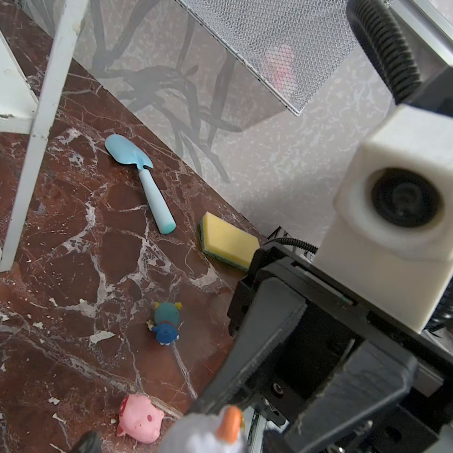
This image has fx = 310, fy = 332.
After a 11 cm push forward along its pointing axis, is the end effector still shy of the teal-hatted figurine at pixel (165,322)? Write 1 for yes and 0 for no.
1
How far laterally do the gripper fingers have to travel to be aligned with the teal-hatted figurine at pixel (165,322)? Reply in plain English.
1.4 cm left, more or less.
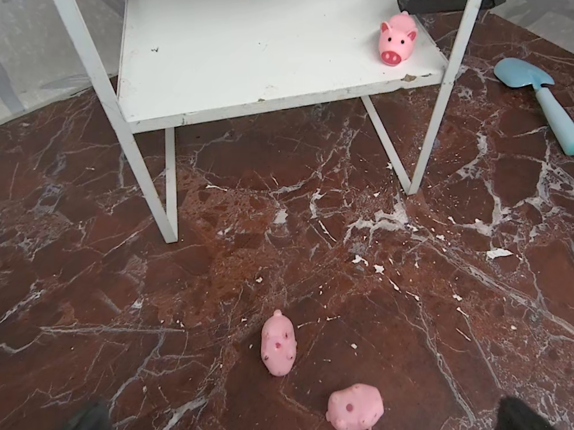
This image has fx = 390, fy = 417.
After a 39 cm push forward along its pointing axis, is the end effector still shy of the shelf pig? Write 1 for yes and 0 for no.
0
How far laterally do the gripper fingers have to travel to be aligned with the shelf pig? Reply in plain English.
8.8 cm right, more or less.
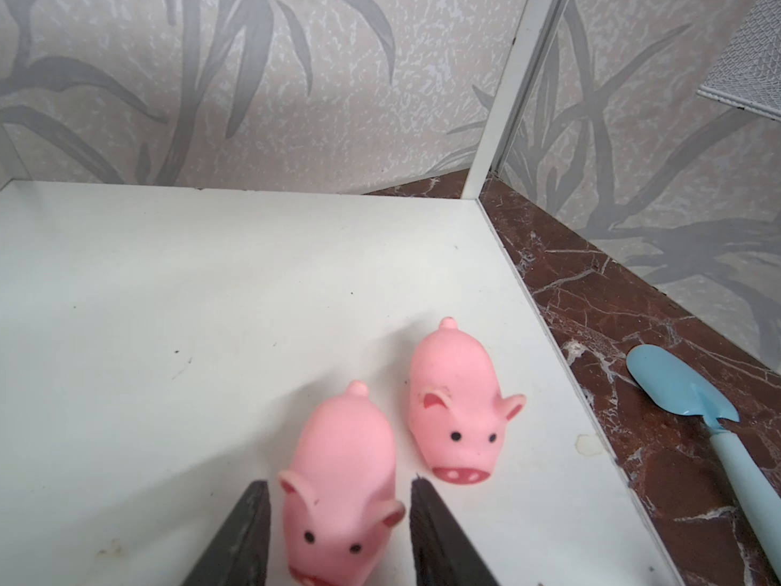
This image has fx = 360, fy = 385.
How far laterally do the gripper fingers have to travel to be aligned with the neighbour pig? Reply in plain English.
3.6 cm right, more or less.
